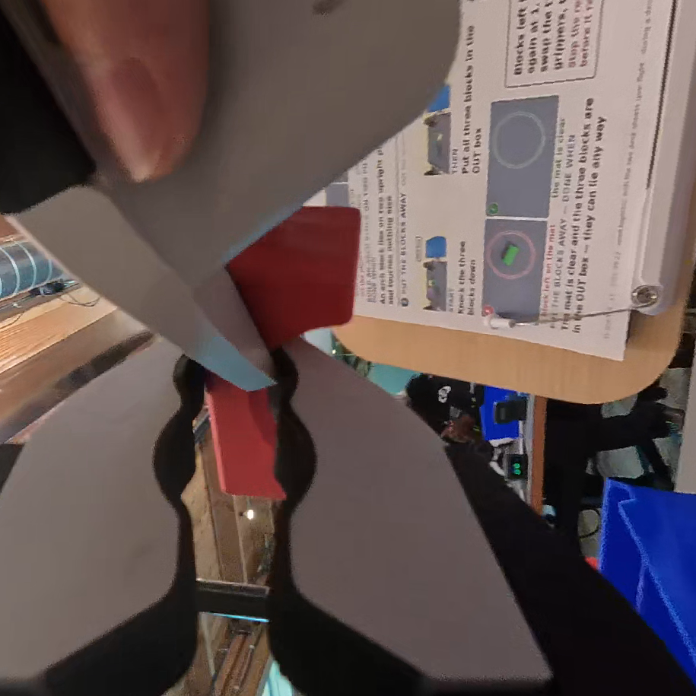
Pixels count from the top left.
Question: Which would the camera see as farther away: the spot at pixel (x=127, y=573) or the spot at pixel (x=554, y=191)? Tell me briefly.
Answer: The spot at pixel (x=554, y=191) is more distant.

Question: depth from camera for the spot at pixel (x=653, y=411)
Report lengths in cm. Round it. Tell me briefly.
Answer: It's roughly 257 centimetres from the lens.

Question: the depth at the spot at pixel (x=213, y=187) in cm? Round it. Tell me briefly.
Answer: I'd estimate 8 centimetres.

Question: Estimate depth: the spot at pixel (x=237, y=205). Report lengths in cm. Round it. Tell me briefly.
Answer: That's 8 centimetres.

Question: quick q: the spot at pixel (x=220, y=285) under 20 centimetres from the cam? Reply YES or NO.
Answer: YES

Question: How far from the camera would you say the spot at pixel (x=273, y=201) is in cm? Round it. Tell me briefly.
Answer: It's 8 centimetres away.

Question: distance from the spot at pixel (x=554, y=191) to the spot at pixel (x=220, y=285) in cm? Round it. Tell me briefly.
Answer: Straight line: 31 centimetres.

